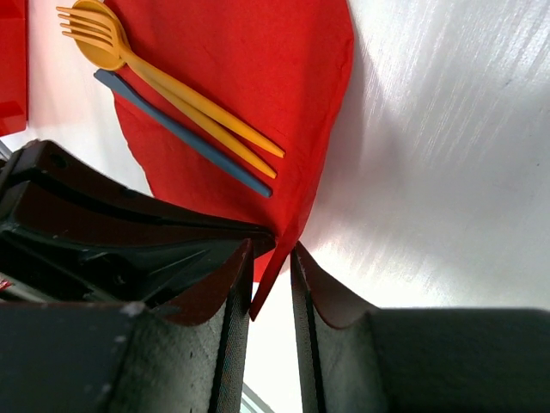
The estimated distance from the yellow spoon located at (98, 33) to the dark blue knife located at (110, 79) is 33 millimetres.
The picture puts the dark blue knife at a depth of 242 millimetres.
